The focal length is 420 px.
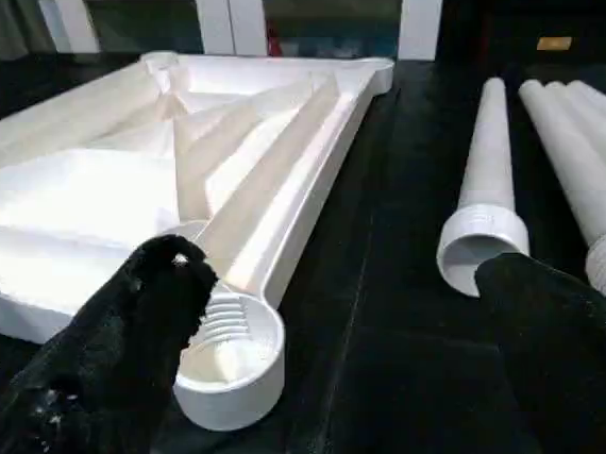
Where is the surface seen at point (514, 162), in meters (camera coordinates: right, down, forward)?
(0.221, -0.068, 0.438)

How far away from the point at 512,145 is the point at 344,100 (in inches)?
9.02

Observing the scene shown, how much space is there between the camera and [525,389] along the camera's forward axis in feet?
0.259

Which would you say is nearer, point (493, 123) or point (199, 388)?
point (199, 388)

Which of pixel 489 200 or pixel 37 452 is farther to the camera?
pixel 489 200

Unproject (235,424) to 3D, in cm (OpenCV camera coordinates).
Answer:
(-3.2, 9.5, 20.1)

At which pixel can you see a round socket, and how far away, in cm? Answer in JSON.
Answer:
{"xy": [233, 364], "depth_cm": 22.9}

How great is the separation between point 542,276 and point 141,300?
7.4 centimetres

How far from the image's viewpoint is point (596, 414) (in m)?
0.062

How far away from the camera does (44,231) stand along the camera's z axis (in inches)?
12.88

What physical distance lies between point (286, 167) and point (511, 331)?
1.083 ft

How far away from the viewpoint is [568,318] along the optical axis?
68 mm

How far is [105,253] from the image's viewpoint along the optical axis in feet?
0.815

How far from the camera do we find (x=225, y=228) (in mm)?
299

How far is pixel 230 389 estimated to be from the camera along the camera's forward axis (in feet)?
0.597

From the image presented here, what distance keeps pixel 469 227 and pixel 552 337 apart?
0.199 m

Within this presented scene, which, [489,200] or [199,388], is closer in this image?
[199,388]

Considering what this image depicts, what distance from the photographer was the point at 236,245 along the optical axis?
12.14 inches
